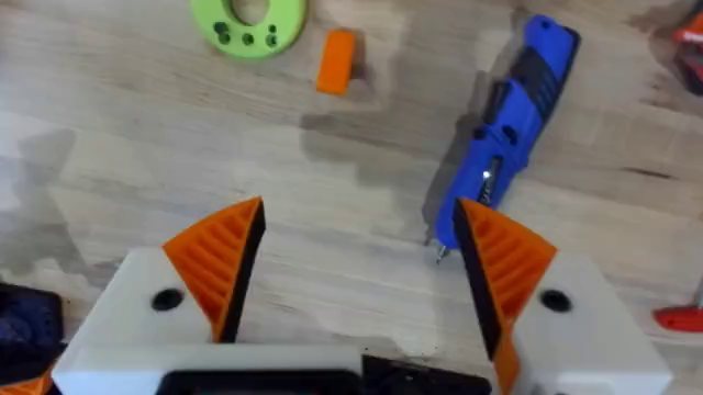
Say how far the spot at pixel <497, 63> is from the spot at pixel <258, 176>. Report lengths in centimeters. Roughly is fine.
24
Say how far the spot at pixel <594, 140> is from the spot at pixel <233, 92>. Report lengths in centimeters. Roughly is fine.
33
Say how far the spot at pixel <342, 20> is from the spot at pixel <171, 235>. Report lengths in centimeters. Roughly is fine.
27
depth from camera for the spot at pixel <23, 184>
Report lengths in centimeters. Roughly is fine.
39
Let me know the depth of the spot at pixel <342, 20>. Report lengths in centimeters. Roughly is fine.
33
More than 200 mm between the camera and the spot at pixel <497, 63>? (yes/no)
Yes
